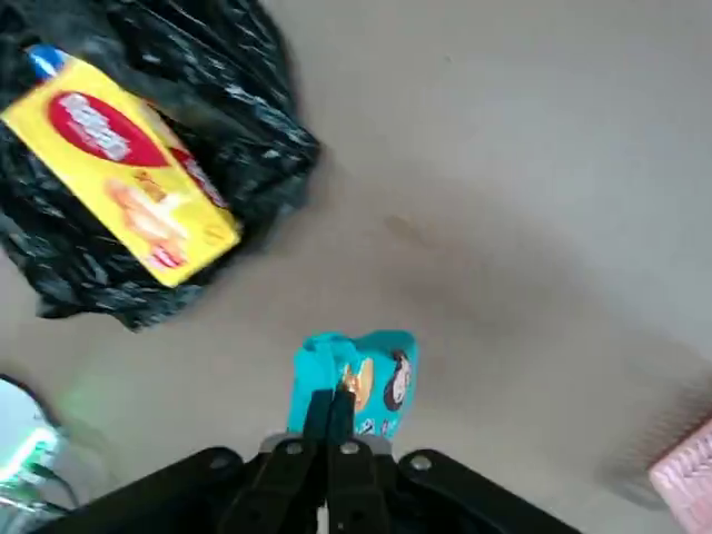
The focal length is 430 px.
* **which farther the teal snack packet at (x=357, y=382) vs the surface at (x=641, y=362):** surface at (x=641, y=362)
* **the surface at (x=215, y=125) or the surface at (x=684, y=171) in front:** surface at (x=215, y=125)
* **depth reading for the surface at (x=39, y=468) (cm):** 60.0
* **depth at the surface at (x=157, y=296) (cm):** 49.0
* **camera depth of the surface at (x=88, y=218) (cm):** 49.5
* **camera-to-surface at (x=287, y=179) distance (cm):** 47.5
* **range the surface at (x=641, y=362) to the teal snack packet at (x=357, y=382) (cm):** 68.2
